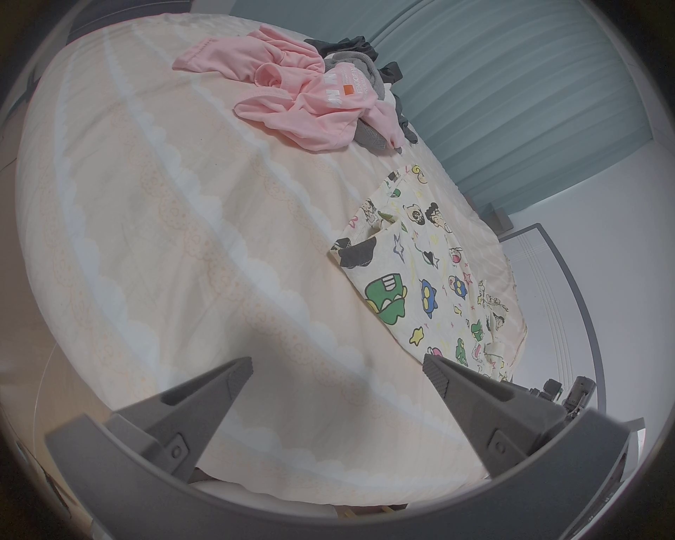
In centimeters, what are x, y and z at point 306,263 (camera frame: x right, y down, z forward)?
(-2.2, -0.5, 13.3)

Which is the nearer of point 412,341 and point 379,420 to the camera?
point 379,420

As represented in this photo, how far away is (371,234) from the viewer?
0.624ft

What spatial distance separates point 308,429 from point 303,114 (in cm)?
28.3

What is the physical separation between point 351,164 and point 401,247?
13.8cm

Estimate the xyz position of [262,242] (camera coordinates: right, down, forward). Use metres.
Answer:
(-0.050, -0.019, 0.116)

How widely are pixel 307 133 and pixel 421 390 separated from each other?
0.30m

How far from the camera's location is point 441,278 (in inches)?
10.96

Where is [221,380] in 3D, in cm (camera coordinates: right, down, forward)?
(-4.8, 4.7, 6.1)

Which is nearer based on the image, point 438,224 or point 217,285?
point 217,285

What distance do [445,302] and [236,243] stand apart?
0.835 feet

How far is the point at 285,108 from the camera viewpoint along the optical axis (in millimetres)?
151

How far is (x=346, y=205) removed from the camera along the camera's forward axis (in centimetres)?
18.4

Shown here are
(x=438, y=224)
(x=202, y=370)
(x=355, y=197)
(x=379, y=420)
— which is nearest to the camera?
(x=202, y=370)

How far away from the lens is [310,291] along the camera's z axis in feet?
0.42

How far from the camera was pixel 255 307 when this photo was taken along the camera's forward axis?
101 mm

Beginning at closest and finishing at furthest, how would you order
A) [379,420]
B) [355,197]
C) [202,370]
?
[202,370] < [379,420] < [355,197]

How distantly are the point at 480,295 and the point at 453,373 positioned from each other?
0.47m

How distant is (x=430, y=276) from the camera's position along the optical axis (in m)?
0.21

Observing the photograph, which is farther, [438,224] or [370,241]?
[438,224]

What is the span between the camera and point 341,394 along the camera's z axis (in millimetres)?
113

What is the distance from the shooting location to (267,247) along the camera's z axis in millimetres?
117

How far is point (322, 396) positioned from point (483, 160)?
5.649 feet
